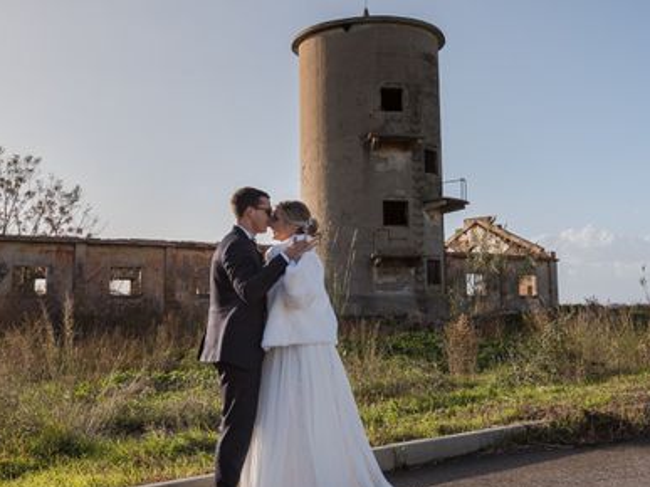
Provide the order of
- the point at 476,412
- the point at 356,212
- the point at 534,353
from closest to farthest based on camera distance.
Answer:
the point at 476,412
the point at 534,353
the point at 356,212

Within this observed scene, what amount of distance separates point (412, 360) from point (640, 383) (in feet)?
13.3

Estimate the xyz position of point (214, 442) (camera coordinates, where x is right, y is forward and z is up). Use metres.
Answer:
(-1.01, 7.47, -1.80)

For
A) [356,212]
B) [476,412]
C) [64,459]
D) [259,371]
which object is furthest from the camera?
[356,212]

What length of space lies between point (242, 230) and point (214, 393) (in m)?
4.88

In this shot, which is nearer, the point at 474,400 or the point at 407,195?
the point at 474,400

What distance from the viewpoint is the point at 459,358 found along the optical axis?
512 inches

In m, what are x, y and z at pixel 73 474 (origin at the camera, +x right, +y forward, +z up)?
(-1.89, 6.13, -1.73)

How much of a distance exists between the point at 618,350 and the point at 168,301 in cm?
1550

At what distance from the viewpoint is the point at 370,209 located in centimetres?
2928

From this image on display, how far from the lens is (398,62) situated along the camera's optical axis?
2983cm

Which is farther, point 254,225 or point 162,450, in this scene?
point 162,450

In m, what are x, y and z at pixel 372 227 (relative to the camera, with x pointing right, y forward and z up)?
(1.65, 29.10, 0.57)

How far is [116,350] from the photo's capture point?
14267mm

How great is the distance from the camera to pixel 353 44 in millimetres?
29810

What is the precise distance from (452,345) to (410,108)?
17.9 meters

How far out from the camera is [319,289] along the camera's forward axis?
214 inches

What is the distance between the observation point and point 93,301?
2441cm

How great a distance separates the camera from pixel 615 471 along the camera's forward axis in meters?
6.84

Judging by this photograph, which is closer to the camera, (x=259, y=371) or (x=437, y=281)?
(x=259, y=371)

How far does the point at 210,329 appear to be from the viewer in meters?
5.48

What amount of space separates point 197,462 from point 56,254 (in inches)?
746

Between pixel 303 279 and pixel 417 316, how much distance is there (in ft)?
78.4
